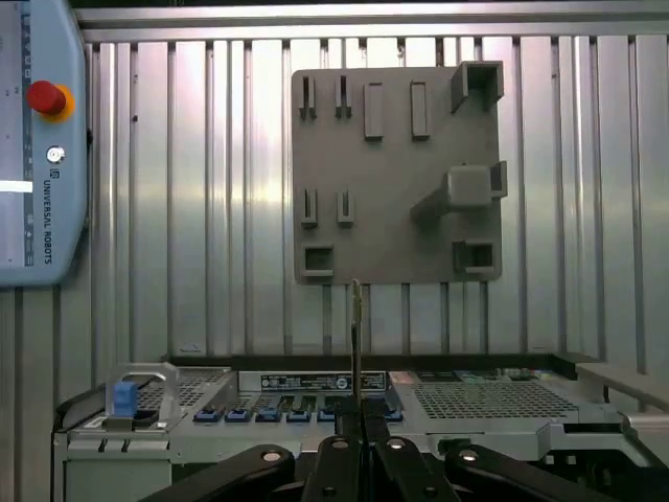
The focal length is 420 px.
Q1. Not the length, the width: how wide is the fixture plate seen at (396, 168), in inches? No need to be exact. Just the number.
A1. 8

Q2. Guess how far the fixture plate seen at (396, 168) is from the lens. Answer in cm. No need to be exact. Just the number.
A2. 41

